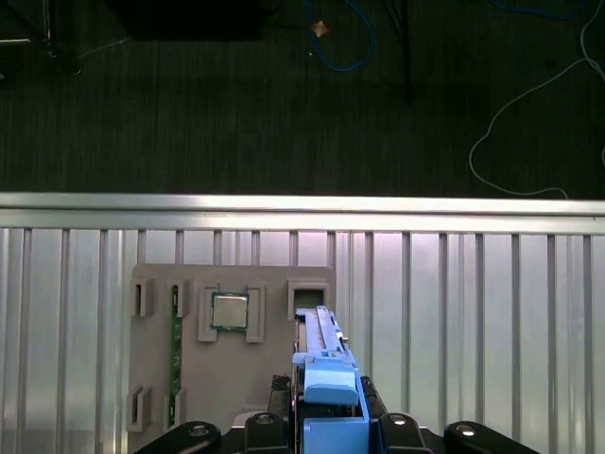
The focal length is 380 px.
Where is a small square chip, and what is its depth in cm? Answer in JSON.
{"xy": [230, 306], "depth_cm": 36.8}
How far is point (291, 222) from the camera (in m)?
0.394
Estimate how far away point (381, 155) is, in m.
1.223
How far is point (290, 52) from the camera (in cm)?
122.8
